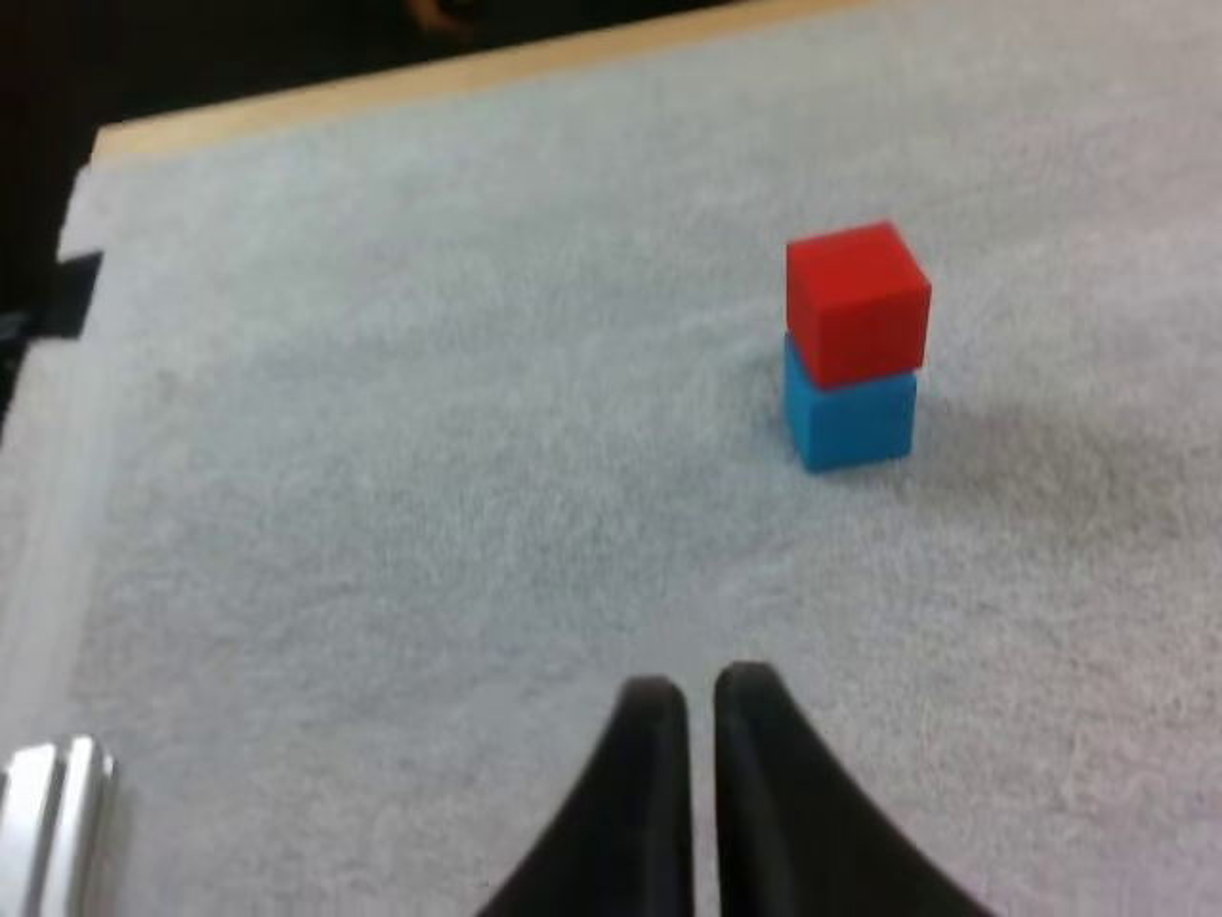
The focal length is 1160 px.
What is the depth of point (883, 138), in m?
0.573
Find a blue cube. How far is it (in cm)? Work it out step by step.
Pixel: (854, 425)
Edges: (785, 402), (913, 402)
Size in the image = 913 − 785 = 128 px
Physical size ≈ 4.7 cm
Distance from the camera = focal length × physical size / size in the image = 1160 × 4.7 / 128 = 42.6 cm
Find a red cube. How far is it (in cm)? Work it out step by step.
Pixel: (860, 291)
Edges: (843, 232), (874, 376)
Size in the image = √((874 − 843)² + (376 − 232)²) = 147 px
Physical size ≈ 5.0 cm
Distance from the camera = focal length × physical size / size in the image = 1160 × 5.0 / 147 = 39.5 cm
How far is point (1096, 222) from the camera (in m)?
0.505
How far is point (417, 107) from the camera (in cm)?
66.9
